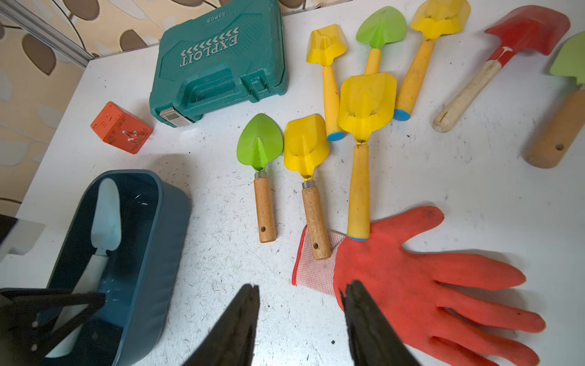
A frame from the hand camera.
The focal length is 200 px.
Please say which is farther from the gripper's fingertips: the wooden handle at [445, 121] or the red glove at [401, 277]. The wooden handle
Does the yellow shovel at [368, 92] lie within 10 cm of the gripper's fingertips in a direct line? Write 1 for yes and 0 for no. 0
